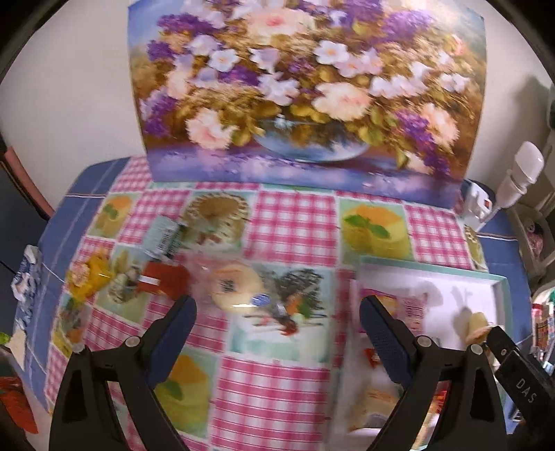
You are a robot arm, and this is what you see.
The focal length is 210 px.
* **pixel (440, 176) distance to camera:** 26.4 centimetres.
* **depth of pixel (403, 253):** 26.1 centimetres.
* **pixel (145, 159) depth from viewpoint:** 43.0 centimetres.
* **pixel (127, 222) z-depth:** 32.4 centimetres.
